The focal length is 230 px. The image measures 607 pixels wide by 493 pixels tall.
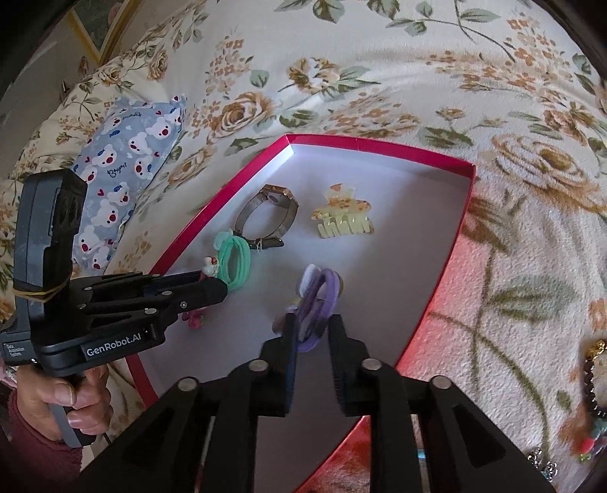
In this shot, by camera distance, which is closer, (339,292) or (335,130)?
(339,292)

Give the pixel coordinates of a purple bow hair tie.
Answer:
[318,303]

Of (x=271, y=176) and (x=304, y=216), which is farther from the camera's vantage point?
(x=271, y=176)

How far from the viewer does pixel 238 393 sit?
0.204 feet

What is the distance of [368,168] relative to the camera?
7.79 inches

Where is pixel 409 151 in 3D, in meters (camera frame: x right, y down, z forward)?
(0.086, -0.091, 0.168)

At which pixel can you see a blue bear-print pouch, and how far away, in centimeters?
(128, 159), 41.2 centimeters

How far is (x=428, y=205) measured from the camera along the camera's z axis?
15.5 cm

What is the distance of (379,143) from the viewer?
0.597ft

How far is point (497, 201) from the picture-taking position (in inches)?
5.25

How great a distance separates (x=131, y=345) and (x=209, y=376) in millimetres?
64

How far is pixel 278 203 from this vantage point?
0.679 ft

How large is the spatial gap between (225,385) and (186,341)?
11.7 centimetres

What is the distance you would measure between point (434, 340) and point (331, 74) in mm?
422

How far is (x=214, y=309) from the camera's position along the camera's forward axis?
0.554 ft

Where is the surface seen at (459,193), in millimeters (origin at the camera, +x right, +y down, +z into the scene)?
(116, -51, 147)

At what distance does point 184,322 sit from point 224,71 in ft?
1.657

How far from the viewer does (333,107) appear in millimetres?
314

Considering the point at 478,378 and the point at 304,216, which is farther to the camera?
the point at 304,216
